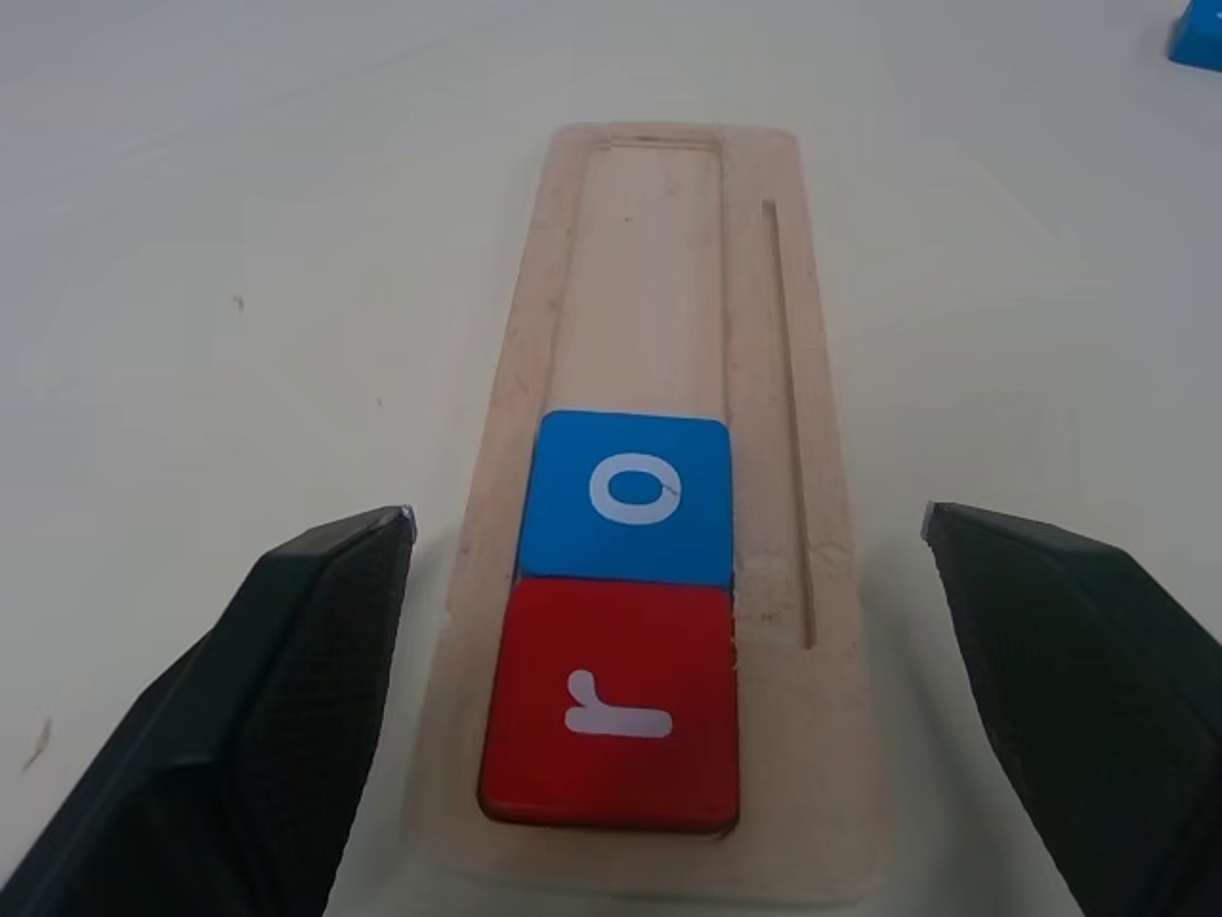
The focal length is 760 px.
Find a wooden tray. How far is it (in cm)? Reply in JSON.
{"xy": [669, 295], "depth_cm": 15.1}
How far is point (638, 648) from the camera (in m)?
0.097
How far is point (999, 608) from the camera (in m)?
0.083
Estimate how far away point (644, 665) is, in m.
0.095
